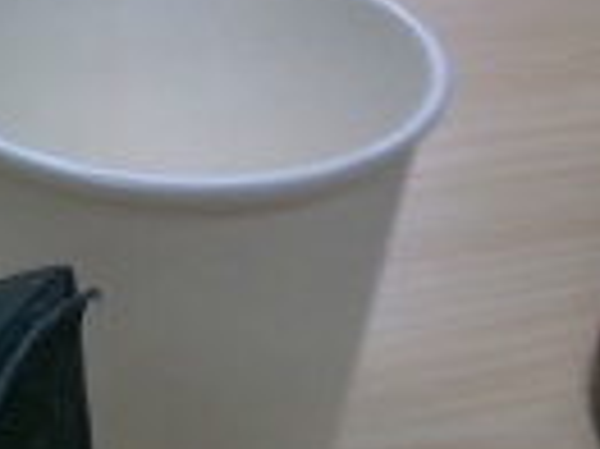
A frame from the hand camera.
Ranking the spot at <364, 410> and the spot at <474, 249> by depth, the farther comes out as the spot at <474, 249>.
Of the two, the spot at <158, 341> and the spot at <492, 268>, the farther is the spot at <492, 268>.
Looking through the camera, the spot at <428, 2> is about 40.8 centimetres away.
From where the picture was taken, the spot at <332, 345> is about 15.1 centimetres away.
The depth of the spot at <176, 116> is 18.3 centimetres.
A straight line from the spot at <332, 345> to the spot at <176, 116> would be 5.7 centimetres long.
